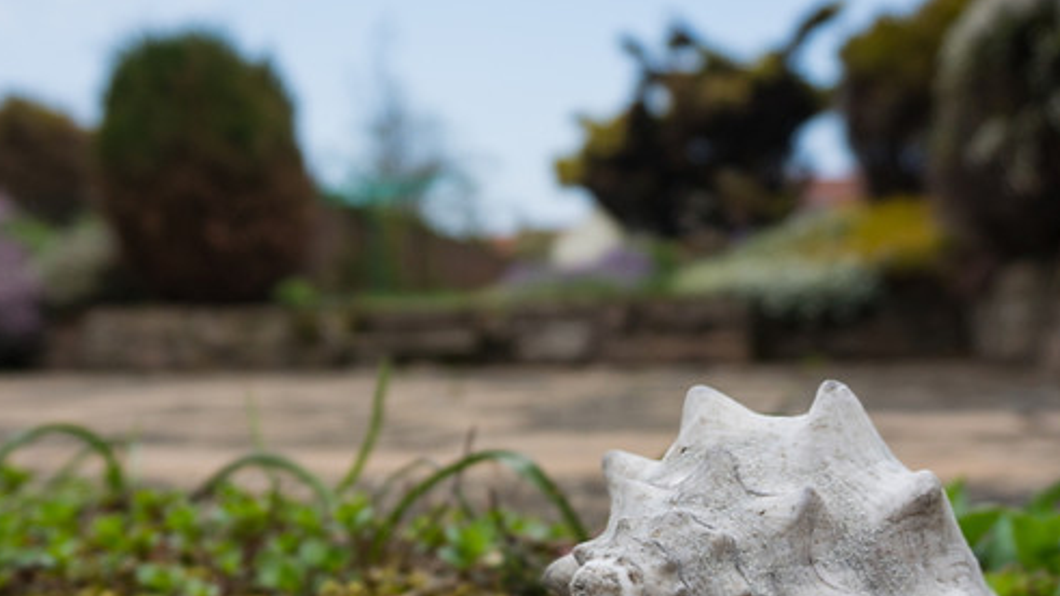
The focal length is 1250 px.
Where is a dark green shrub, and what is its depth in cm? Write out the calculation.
Location: (700, 139)
Edges: (596, 197), (838, 7)
Size in the image = √((838 − 596)² + (197 − 7)²) = 308 px
Real size ≈ 106.4 cm
Distance from the camera = focal length × real size ÷ size in the image = 1250 × 106.4 ÷ 308 = 431.8 cm
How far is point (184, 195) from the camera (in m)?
3.805
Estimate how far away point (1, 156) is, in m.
5.261
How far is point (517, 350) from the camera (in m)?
3.391
